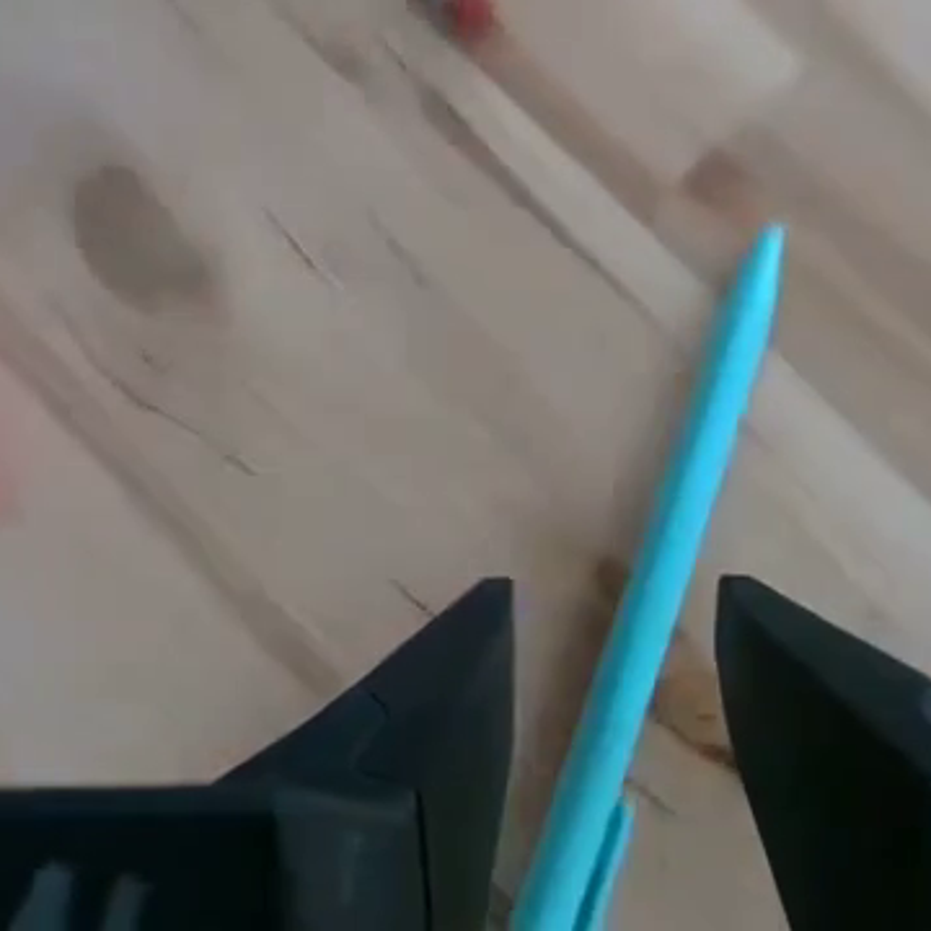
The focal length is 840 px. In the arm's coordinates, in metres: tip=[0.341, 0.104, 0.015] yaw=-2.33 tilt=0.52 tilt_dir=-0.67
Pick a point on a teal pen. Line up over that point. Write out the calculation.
Teal pen: at (665, 546)
Spot straight below the gripper: (620, 611)
Error right in the picture: about 0.007 m
Error up in the picture: about 0.010 m
Picture right, in the arm's axes = (cos(yaw), sin(yaw)) = (cos(-2.33), sin(-2.33)) = (-0.688, -0.725)
Picture up, in the arm's axes = (-sin(yaw), cos(yaw)) = (0.725, -0.688)
Move = error right * picture right + error up * picture up = 0.007 * (-0.688, -0.725) + 0.010 * (0.725, -0.688) = (0.002, -0.012) m
Goal = tip + move = (0.341, 0.104) + (0.002, -0.012) = (0.343, 0.092) m
Distance to move = sqrt(0.002^2 + (-0.012)^2) = 0.012 m
Lined up already (within 0.02 m)? 0.012 < 0.02, so yes
